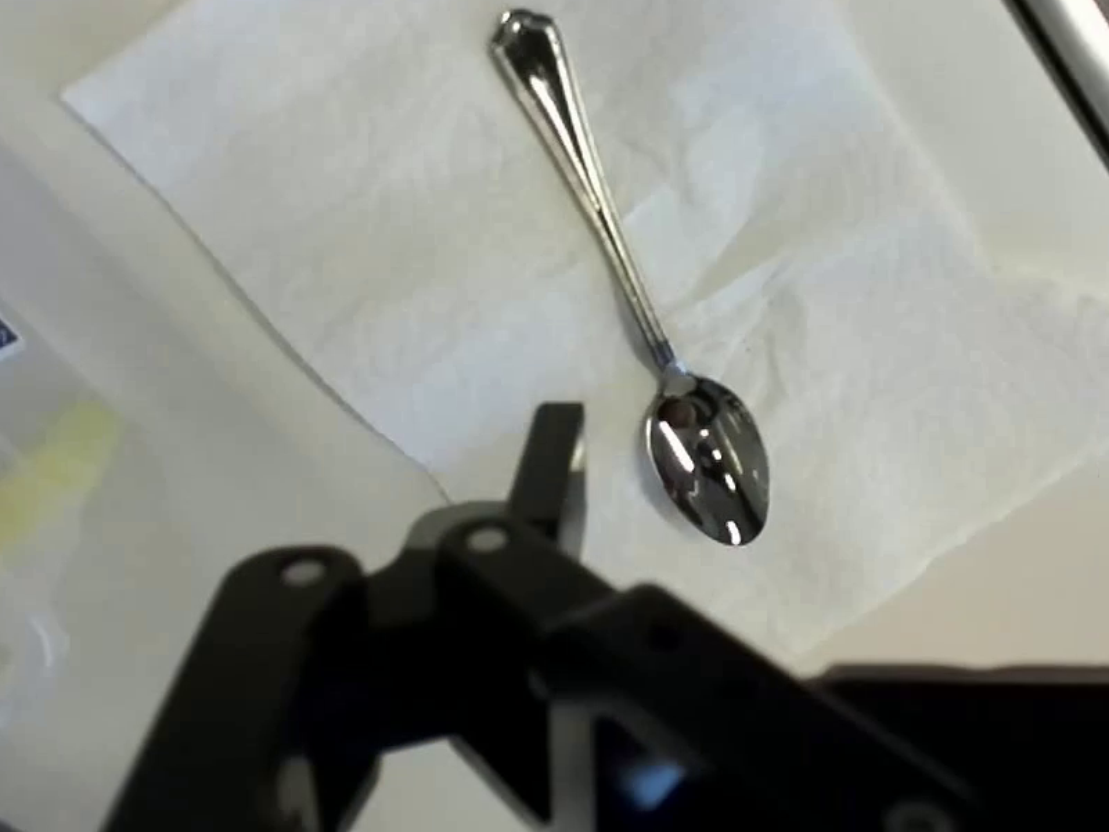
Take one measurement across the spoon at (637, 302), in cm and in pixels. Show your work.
Physical size ~ 17.7 cm
Edges: (504, 13), (748, 542)
Apparent size = sqrt((748 - 504)**2 + (542 - 13)**2) = 583 px
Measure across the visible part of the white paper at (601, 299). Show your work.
Physical size ~ 17.7 cm
Edges: (431, 470), (852, 47)
Apparent size = sqrt((852 - 431)**2 + (470 - 47)**2) = 597 px
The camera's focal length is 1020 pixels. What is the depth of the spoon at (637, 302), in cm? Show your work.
Distance = focal length * physical size / apparent size = 1020 * 17.7 / 583 = 31.0 cm
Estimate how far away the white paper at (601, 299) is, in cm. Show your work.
Distance = focal length * physical size / apparent size = 1020 * 17.7 / 597 = 30.2 cm
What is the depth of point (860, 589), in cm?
34.5
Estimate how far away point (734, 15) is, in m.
0.279
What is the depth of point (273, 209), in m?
0.285
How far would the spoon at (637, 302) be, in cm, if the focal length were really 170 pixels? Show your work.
Distance = focal length * physical size / apparent size = 170 * 17.7 / 583 = 5.2 cm
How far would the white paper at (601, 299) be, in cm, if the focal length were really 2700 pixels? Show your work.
Distance = focal length * physical size / apparent size = 2700 * 17.7 / 597 = 80.1 cm
